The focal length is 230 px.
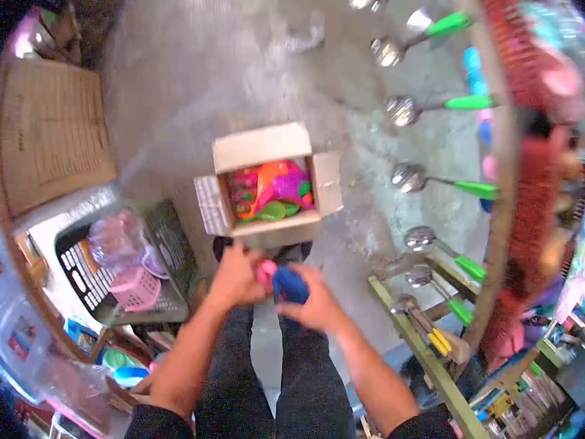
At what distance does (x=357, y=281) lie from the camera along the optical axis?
1.01 m

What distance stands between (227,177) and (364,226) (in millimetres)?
587

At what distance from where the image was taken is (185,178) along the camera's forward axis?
0.74 meters

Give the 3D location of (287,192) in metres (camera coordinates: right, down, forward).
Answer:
(-0.018, -0.090, 0.754)

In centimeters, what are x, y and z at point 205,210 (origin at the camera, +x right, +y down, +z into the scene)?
(-28.8, -3.0, 71.3)

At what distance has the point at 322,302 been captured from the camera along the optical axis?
14.25 inches

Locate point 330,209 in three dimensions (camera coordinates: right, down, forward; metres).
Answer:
(0.127, -0.034, 0.751)

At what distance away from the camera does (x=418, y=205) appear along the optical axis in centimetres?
90.7

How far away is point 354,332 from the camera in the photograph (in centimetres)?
32.9

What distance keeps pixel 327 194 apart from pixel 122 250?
74.8 cm

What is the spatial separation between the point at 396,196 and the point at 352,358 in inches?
29.52

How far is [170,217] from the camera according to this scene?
28.02 inches

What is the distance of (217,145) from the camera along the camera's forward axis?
64.4 cm

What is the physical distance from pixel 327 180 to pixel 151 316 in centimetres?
84.1

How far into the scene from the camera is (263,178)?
29.04 inches

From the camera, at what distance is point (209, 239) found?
0.77 metres
